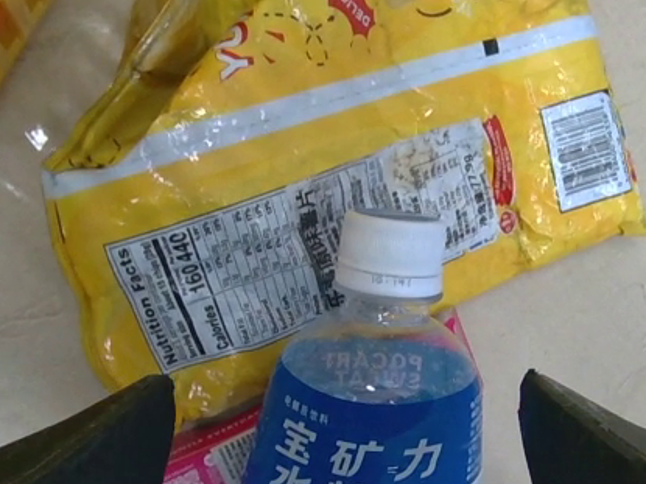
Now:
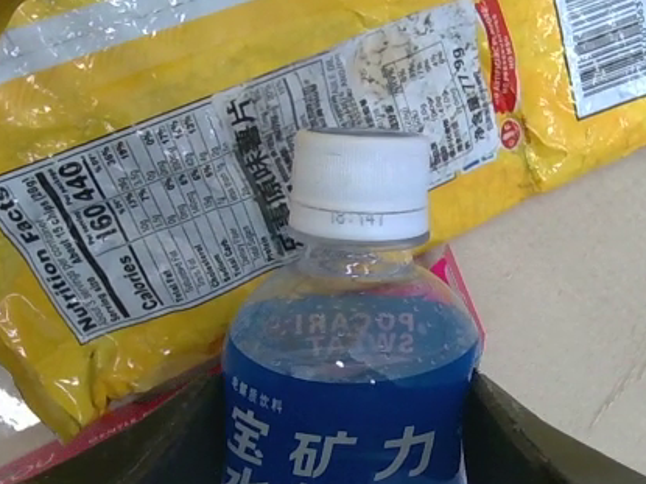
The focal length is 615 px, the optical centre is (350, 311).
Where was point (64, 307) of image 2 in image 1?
[155, 344]
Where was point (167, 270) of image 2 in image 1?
[240, 318]
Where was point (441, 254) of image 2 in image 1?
[450, 315]
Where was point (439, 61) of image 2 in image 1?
[454, 164]
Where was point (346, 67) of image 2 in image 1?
[383, 167]
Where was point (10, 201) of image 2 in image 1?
[128, 259]
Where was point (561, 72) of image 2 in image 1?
[547, 176]
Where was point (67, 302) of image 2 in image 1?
[158, 340]
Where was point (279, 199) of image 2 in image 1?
[329, 266]
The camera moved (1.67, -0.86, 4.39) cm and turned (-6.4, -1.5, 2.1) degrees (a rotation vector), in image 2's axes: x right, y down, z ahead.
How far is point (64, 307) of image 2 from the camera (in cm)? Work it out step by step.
In image 1: (155, 344)
Lens distortion: small
With the camera's turn undone = (155, 344) rotated by (6.4, 1.5, -2.1) degrees = (173, 282)
Shift in x = 173 - 64 = 109 px
Pixels from centre = 173 - 350 = -177 px
Depth = (focal length * move right - pixels from centre * move ahead) / shift = (615 * 1.67 - (-177) * 4.39) / 109 = (1027.05 - (-777.03)) / 109 = 1804.08 / 109 = 16.6 cm
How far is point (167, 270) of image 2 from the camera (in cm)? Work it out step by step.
In image 1: (240, 318)
Lens distortion: small
With the camera's turn undone = (240, 318) rotated by (6.4, 1.5, -2.1) degrees = (255, 253)
Shift in x = 255 - 167 = 88 px
Pixels from centre = 255 - 350 = -95 px
Depth = (focal length * move right - pixels from centre * move ahead) / shift = (615 * 1.67 - (-95) * 4.39) / 88 = (1027.05 - (-417.05)) / 88 = 1444.1 / 88 = 16.4 cm
